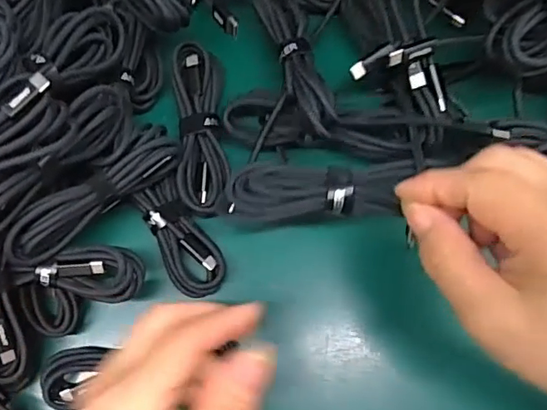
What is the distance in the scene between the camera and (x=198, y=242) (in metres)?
0.30

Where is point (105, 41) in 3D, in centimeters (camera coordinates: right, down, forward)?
(-9.9, -9.6, 29.4)

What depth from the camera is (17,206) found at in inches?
9.32

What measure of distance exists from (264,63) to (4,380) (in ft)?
0.84

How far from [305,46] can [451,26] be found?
110 mm

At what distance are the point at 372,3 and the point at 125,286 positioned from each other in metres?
0.22

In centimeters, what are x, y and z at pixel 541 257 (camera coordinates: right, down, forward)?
(9.3, 2.0, 19.8)

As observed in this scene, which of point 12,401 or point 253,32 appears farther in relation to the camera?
point 253,32

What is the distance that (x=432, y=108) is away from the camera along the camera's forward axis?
1.007ft

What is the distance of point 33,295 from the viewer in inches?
10.96

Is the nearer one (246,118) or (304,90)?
(304,90)

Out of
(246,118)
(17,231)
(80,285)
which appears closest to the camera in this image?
(17,231)

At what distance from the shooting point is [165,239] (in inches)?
11.75

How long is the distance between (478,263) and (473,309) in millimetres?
18

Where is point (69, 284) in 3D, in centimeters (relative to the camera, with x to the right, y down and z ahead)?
(-11.4, 4.4, 26.3)

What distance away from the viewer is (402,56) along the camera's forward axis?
29.7 cm

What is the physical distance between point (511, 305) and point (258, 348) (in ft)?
0.31

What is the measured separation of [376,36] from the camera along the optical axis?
0.33 meters

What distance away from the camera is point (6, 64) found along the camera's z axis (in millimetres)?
235

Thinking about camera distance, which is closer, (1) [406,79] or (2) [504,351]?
(2) [504,351]

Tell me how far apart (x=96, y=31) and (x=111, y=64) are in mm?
19

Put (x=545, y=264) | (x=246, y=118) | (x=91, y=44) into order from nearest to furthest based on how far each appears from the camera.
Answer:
1. (x=545, y=264)
2. (x=91, y=44)
3. (x=246, y=118)

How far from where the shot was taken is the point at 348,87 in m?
0.35
